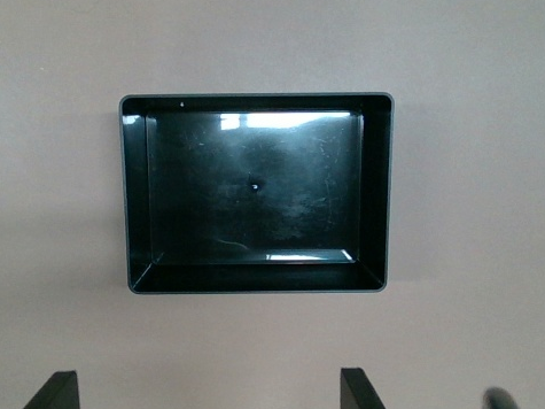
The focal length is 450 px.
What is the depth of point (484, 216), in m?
0.629
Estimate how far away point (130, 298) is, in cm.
65.8
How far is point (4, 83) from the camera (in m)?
0.611
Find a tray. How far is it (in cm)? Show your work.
Pixel: (257, 192)
Edges: (126, 194), (388, 192)
Span in the image = √((388 - 126)² + (194 - 192)²) = 262 px
Real span ≈ 33.3 cm
Distance = focal length · real span / span in the image = 450 · 33.3 / 262 = 57.2 cm
